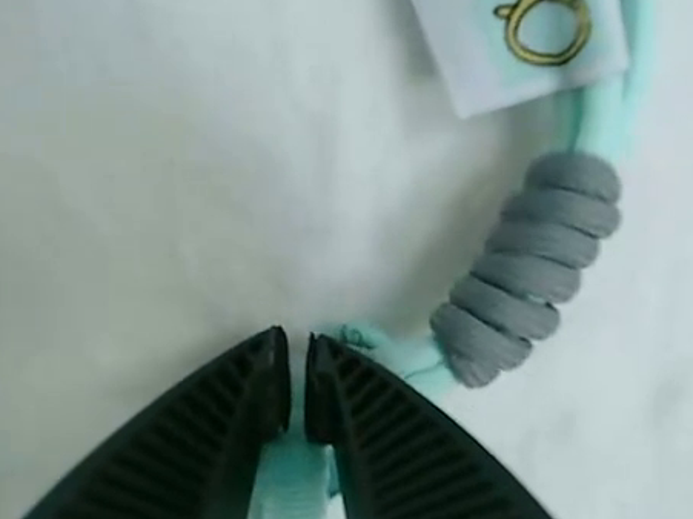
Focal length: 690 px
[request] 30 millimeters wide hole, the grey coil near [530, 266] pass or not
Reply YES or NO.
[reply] YES.
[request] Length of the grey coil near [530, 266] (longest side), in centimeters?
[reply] About 4.5 centimeters.
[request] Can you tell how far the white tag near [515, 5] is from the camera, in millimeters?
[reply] About 116 millimeters.
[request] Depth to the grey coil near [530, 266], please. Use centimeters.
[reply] About 11.8 centimeters.
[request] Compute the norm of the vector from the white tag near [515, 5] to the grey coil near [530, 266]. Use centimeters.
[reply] About 4.4 centimeters.
